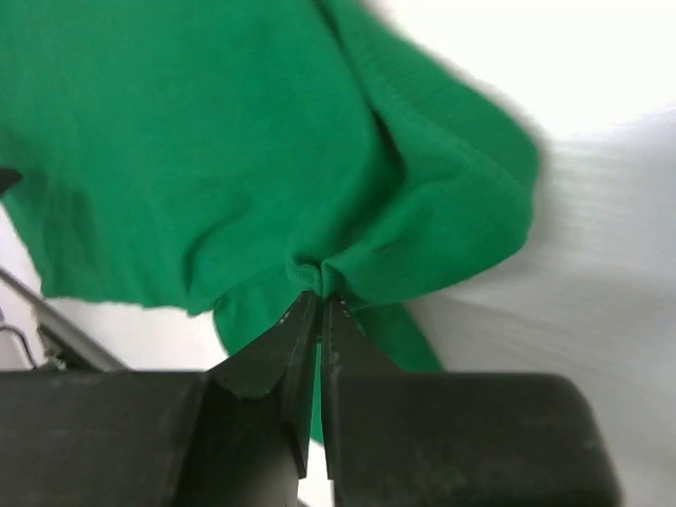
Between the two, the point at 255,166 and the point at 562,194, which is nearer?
the point at 562,194

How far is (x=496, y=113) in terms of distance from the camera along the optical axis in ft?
0.413

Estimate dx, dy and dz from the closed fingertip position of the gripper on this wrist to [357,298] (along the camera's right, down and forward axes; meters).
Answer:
(0.014, -0.002, 0.007)

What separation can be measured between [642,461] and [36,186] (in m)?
0.475

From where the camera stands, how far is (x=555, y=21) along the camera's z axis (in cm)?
10.7

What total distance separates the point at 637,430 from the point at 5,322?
2.986ft

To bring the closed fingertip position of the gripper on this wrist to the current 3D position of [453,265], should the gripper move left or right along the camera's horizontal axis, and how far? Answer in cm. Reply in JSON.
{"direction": "right", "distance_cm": 4.7}

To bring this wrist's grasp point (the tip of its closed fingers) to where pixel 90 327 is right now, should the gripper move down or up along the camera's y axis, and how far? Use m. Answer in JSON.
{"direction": "down", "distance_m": 0.060}

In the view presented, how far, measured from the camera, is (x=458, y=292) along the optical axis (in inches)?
6.10

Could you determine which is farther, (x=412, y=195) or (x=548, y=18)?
(x=412, y=195)

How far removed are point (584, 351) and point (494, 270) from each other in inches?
1.50

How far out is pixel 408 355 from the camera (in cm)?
17.0

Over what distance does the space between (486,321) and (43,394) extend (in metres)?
0.143

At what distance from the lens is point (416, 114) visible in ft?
0.449

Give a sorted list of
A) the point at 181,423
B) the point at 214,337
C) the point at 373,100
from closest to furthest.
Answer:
the point at 181,423 → the point at 373,100 → the point at 214,337

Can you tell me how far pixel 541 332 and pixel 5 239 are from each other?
0.656 meters

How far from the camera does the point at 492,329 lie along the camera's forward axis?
0.152m

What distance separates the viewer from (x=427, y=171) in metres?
0.141

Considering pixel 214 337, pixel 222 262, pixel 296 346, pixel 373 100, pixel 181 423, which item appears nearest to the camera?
pixel 181 423

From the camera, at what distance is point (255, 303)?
235mm

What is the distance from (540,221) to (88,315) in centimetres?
46.7

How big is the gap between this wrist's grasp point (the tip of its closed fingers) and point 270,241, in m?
0.067

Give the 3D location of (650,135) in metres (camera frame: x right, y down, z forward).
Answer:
(0.079, -0.032, 0.104)

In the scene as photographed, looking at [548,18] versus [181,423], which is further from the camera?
[548,18]

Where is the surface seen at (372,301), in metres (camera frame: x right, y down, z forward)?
(0.013, 0.016, 0.159)

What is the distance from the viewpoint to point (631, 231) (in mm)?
114

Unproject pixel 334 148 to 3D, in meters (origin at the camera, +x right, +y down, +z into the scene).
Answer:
(-0.002, -0.044, 0.163)
